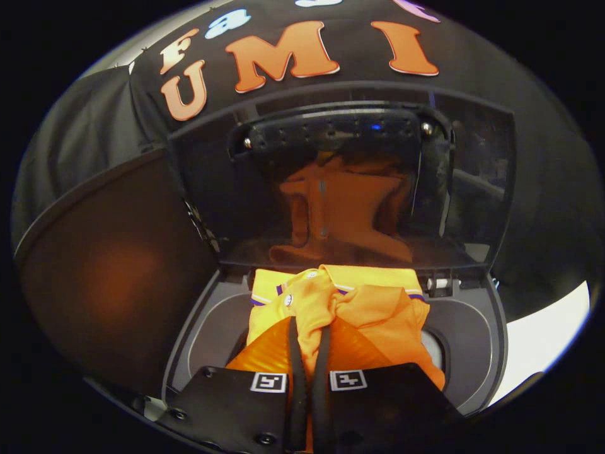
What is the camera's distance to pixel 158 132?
0.744 meters

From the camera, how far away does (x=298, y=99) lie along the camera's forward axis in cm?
55.3

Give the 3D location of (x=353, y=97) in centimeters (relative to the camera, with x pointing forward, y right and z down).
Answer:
(50.3, 15.8, -47.6)

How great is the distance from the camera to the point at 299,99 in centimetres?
55.1

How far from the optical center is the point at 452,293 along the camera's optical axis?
23.8 centimetres

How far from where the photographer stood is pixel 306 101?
55.1 cm

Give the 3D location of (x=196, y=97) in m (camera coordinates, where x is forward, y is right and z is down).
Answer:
(0.589, -0.454, -0.631)

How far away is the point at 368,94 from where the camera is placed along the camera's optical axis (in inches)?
18.95

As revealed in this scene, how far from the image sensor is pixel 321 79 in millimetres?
484

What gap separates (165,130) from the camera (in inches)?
28.70

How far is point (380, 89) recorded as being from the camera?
455 mm

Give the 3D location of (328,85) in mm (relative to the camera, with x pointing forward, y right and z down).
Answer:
(492, 78, -525)
